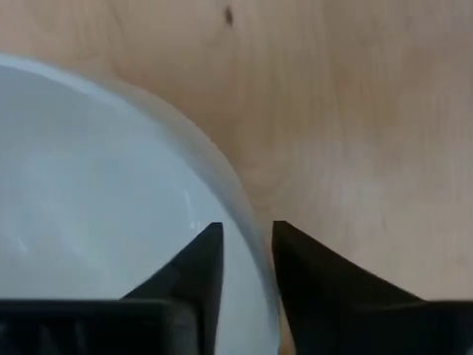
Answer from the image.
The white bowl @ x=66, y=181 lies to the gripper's left.
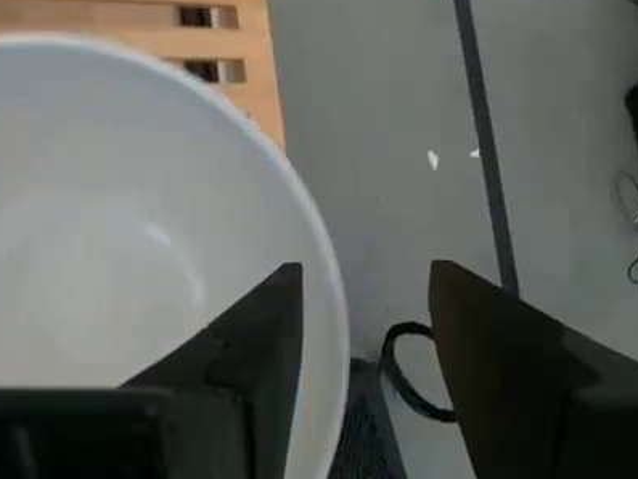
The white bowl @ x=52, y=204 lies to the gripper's left.
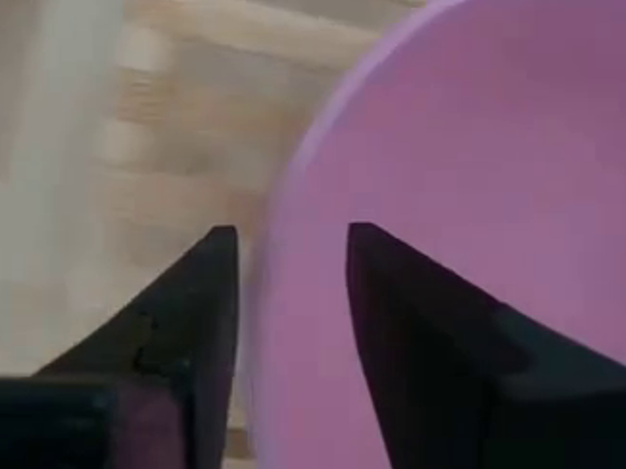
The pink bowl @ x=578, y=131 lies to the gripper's right.
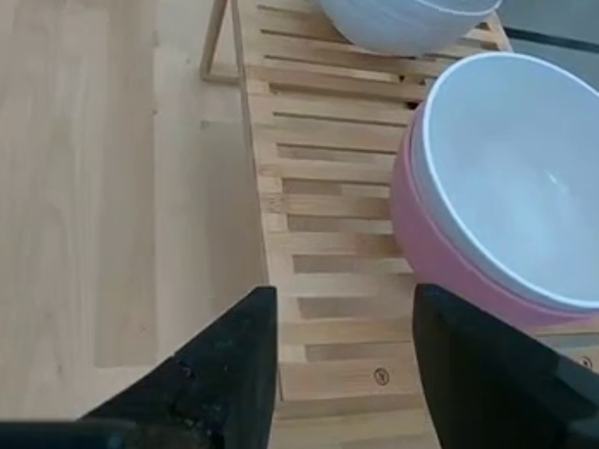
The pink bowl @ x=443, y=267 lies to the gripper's right.
